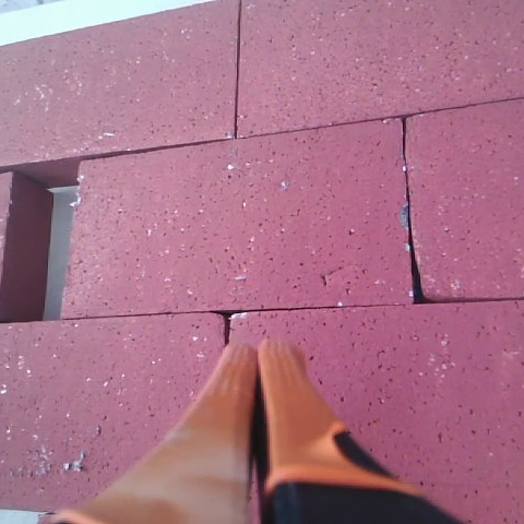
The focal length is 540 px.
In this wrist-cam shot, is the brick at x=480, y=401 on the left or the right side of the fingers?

right

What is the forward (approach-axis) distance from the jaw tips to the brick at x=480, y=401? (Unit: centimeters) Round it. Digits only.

13

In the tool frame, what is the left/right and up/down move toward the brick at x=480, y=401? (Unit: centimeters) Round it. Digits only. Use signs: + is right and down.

[11, 10]

